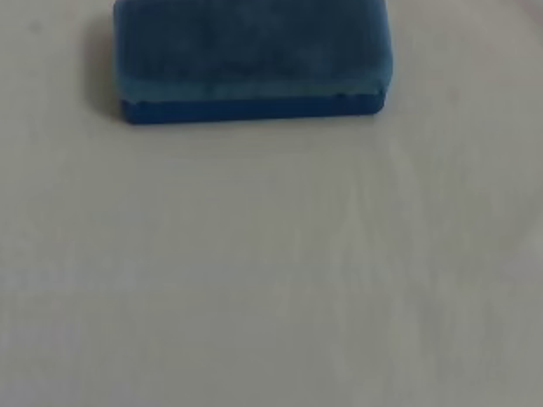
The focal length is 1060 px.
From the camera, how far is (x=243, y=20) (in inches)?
17.35

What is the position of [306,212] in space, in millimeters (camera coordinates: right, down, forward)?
(14, 3, 422)

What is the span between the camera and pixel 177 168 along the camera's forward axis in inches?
17.03

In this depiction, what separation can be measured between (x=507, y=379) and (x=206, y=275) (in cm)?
11.8

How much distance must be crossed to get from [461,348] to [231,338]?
0.279 ft

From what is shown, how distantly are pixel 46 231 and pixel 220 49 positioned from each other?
3.97 inches

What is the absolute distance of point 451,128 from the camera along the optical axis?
44.5 centimetres

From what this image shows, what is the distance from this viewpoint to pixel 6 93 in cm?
45.1

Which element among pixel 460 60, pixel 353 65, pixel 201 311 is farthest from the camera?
pixel 460 60

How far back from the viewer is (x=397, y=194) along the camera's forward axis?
42.7 cm

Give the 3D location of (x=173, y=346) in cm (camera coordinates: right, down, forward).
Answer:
(-3.6, 5.3, 39.2)

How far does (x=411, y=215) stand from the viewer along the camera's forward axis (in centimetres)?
42.2

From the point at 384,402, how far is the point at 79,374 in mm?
110

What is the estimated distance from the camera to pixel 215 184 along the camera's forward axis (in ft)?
1.41

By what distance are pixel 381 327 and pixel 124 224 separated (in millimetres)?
108

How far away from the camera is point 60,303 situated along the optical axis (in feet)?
1.31

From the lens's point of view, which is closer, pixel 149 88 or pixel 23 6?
pixel 149 88

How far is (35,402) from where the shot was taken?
38.0 centimetres

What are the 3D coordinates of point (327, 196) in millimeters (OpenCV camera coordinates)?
(22, -3, 426)

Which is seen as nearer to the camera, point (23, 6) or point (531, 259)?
point (531, 259)

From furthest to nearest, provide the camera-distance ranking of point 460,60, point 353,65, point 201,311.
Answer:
1. point 460,60
2. point 353,65
3. point 201,311

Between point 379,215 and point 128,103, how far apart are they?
111mm
